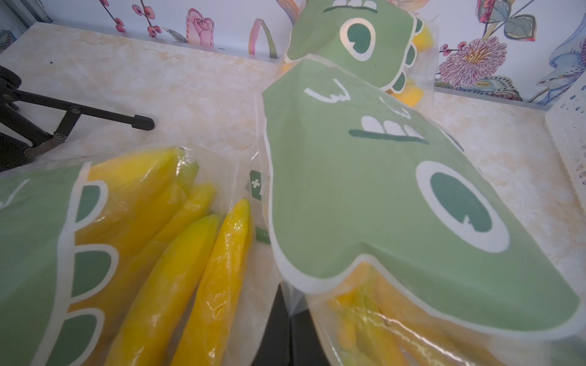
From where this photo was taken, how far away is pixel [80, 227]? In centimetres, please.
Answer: ~9.8 centimeters
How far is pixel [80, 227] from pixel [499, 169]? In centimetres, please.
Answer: ~43.5 centimeters
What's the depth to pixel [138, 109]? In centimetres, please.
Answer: ~26.8 centimeters
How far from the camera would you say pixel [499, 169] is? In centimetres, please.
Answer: ~28.5 centimeters
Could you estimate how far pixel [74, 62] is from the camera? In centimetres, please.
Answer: ~29.3 centimeters
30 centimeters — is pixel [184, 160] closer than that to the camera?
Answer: Yes
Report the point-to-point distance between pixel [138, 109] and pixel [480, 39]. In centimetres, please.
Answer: ~49.3 centimeters
